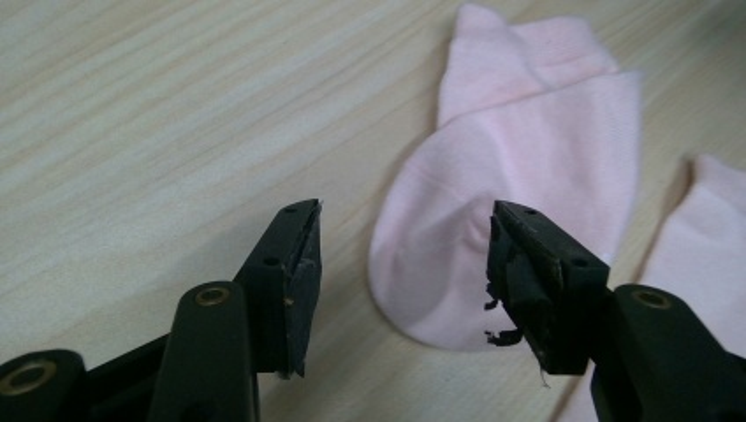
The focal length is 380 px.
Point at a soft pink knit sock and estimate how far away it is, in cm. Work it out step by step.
Location: (532, 145)
Edges: (419, 149), (622, 228)
Size in the image = sqrt((622 - 419)^2 + (228 - 149)^2) = 218 px
Real size ≈ 7.6 cm
Distance from the camera = focal length * real size / size in the image = 380 * 7.6 / 218 = 13.2 cm
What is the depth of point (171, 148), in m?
0.12
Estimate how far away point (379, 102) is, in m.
0.14
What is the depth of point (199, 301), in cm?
6.5
